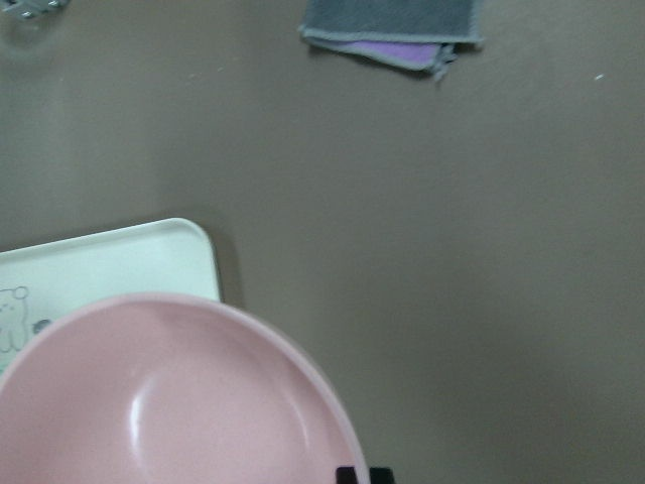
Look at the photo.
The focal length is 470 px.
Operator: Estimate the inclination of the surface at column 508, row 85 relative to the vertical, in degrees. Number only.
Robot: 90
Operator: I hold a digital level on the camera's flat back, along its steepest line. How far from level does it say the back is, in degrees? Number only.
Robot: 18
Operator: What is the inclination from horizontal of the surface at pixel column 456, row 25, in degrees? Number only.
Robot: 8
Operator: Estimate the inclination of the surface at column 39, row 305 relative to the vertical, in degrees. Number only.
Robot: 90
